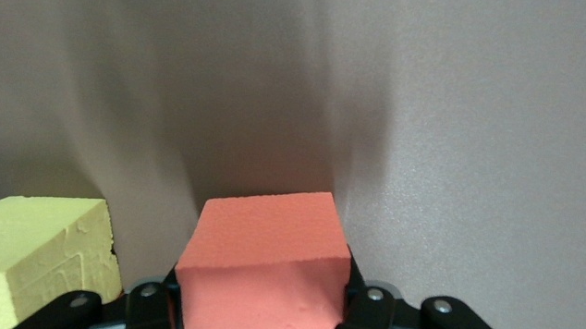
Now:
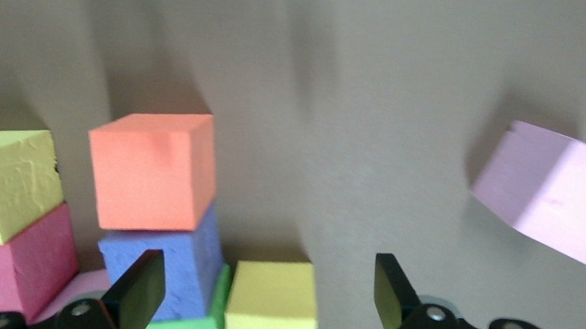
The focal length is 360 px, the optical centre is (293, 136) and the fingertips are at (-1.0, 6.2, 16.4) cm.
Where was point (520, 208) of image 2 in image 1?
out of view
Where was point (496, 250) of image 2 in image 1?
out of view
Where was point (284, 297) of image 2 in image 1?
out of view
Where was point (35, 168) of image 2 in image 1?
[86, 260]
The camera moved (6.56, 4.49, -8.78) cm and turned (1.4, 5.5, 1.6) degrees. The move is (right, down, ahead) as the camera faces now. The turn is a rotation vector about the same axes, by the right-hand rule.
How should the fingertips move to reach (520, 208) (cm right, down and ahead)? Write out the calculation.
In image 1: out of view, so can't triangulate
Depth by eye: about 21.8 cm
Right of the camera: about 14.0 cm
Down from the camera: about 4.4 cm
Offset = (right, down, depth) - fingertips = (14.0, 4.4, 21.8) - (-1.0, 6.2, 16.4) = (15.0, -1.8, 5.4) cm
Would closing now pinch that exact spot? no
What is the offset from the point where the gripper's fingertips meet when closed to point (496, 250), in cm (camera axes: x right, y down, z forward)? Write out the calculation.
In image 1: out of view, so can't triangulate
Depth by eye: about 28.3 cm
Right of the camera: about 16.2 cm
Down from the camera: about 9.1 cm
Offset = (right, down, depth) - fingertips = (16.2, 9.1, 28.3) - (-1.0, 6.2, 16.4) = (17.2, 2.9, 11.9) cm
Would closing now pinch that exact spot? no
